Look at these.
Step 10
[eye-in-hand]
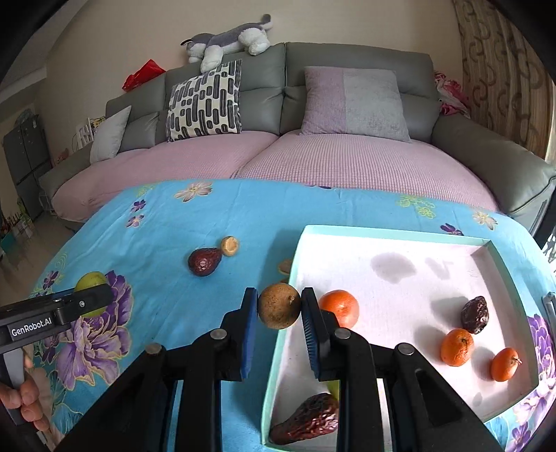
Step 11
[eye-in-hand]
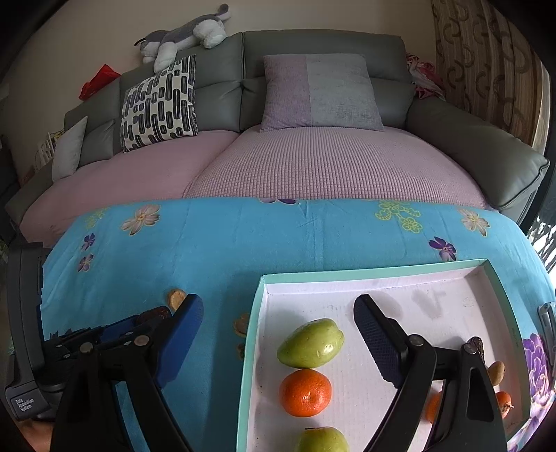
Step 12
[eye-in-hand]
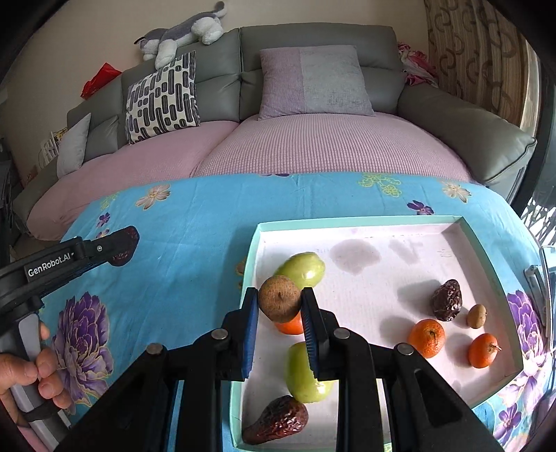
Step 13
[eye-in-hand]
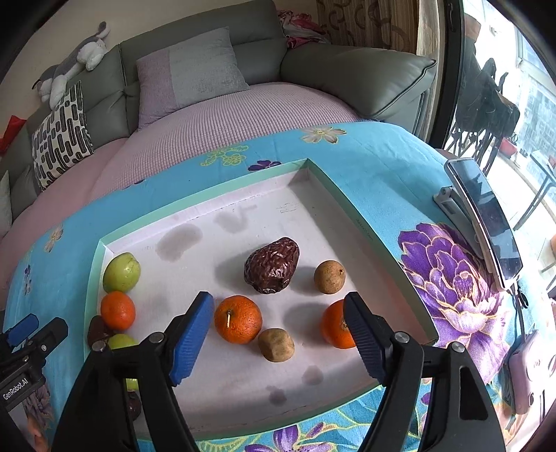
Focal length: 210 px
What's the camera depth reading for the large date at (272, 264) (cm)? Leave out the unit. 15.6
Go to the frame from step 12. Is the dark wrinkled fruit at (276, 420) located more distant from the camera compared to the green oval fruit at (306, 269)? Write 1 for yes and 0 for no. 0
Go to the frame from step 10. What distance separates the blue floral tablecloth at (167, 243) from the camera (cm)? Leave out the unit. 29.6
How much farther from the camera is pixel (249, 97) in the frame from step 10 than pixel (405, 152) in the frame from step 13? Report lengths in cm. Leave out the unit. 56.0
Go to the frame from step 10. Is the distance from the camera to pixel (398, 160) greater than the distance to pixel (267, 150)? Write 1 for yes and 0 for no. 0
